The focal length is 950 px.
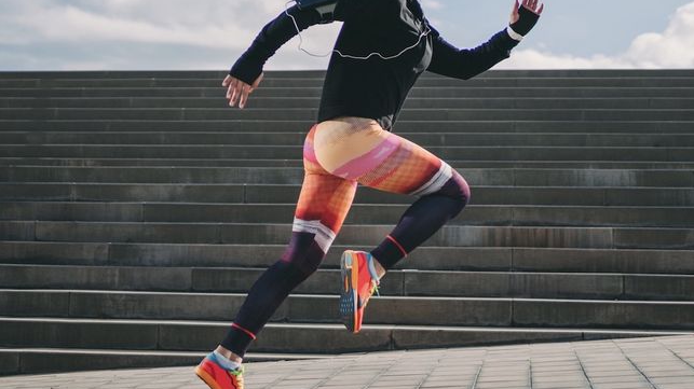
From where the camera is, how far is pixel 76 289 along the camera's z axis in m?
7.35

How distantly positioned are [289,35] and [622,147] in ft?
24.3

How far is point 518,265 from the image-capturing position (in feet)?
23.8

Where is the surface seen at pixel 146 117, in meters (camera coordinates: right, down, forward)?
(-2.56, -0.98, 12.22)

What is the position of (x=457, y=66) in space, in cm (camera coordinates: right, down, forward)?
(47, -55, 403)

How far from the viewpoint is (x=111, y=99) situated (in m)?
13.0

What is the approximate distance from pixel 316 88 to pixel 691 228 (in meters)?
6.43

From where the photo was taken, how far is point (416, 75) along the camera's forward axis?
3918 mm

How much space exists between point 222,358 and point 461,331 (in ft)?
9.52

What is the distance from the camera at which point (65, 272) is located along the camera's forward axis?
733 cm

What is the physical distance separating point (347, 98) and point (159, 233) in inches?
184

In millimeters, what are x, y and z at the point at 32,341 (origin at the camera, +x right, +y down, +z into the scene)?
(-2123, 988, 6585)

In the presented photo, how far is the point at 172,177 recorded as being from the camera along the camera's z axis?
9.45 meters

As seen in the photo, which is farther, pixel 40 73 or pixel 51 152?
pixel 40 73

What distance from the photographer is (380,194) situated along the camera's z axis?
28.4 ft

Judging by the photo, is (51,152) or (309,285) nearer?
(309,285)

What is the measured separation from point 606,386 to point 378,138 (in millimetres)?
1476

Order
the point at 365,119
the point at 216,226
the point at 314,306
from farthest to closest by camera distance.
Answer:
the point at 216,226, the point at 314,306, the point at 365,119

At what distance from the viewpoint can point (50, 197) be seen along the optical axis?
9193 millimetres

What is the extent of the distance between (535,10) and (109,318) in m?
4.10

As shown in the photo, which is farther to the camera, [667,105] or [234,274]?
[667,105]

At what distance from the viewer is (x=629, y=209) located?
793 centimetres

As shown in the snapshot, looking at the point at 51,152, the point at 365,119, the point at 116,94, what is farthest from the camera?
the point at 116,94
